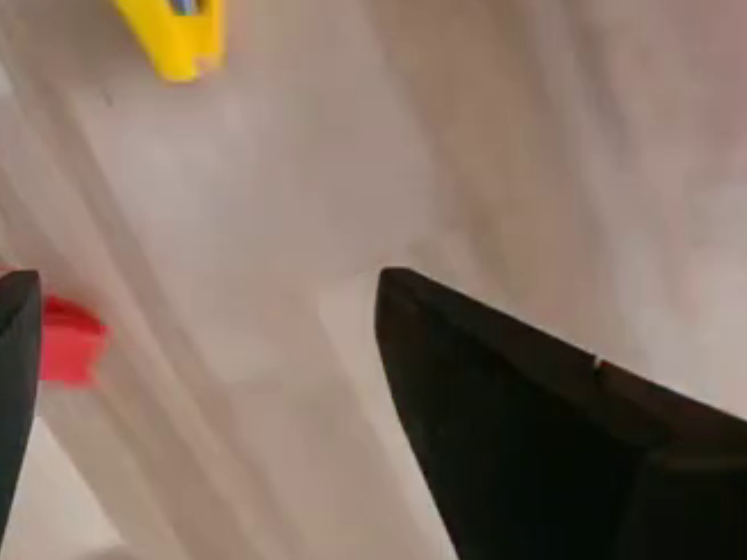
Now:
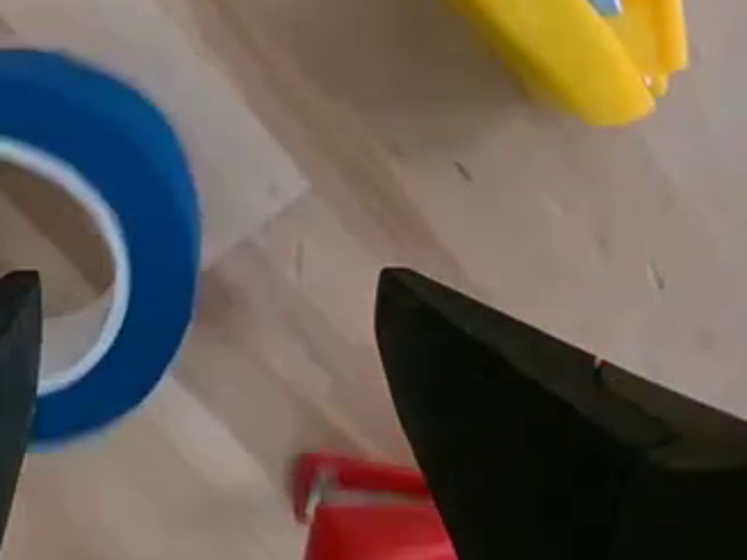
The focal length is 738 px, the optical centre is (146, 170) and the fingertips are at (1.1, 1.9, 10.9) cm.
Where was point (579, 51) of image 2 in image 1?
[158, 32]
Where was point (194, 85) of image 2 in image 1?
out of view
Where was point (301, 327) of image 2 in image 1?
out of view
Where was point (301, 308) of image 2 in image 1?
out of view
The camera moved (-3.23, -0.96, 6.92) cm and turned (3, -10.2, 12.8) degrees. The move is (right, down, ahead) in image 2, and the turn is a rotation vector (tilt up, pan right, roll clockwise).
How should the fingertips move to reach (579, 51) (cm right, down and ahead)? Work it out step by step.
Match in image 1: (158, 32)
Lens distortion: small
Without the rotation = (158, 32) rotated by (-3, 10.2, -12.8) degrees = (262, 56)
Parallax in x = 262 - 579 = -317 px
Pixels from centre = 262 - 146 = 116 px
Depth = (focal length · move right - pixels from centre · move ahead) / parallax = (738 · (-3.23) - 116 · 6.92) / (-317) = (-2383.74 - 802.72) / (-317) = -3186.46 / (-317) = 10.1 cm
Right of the camera = (x - centre x) · depth / focal length = (579 - 146) · 10.1 / 738 = 5.9 cm
Down from the camera = (y - centre y) · depth / focal length = (51 - 170) · 10.1 / 738 = -1.6 cm
Offset = (right, down, depth) - fingertips = (5.9, -1.6, 10.1) - (1.1, 1.9, 10.9) = (4.8, -3.5, -0.8) cm
Would the fingertips close on that exact spot? no
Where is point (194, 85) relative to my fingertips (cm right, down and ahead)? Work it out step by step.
Match in image 1: out of view, so can't triangulate
Estimated depth ≈ 12.6 cm
Right of the camera = (x - centre x) · depth / focal length = (194 - 146) · 12.6 / 738 = 0.8 cm
Down from the camera = (y - centre y) · depth / focal length = (85 - 170) · 12.6 / 738 = -1.5 cm
Offset = (right, down, depth) - fingertips = (0.8, -1.5, 12.6) - (1.1, 1.9, 10.9) = (-0.3, -3.4, 1.7) cm
Would the fingertips close on that exact spot? no
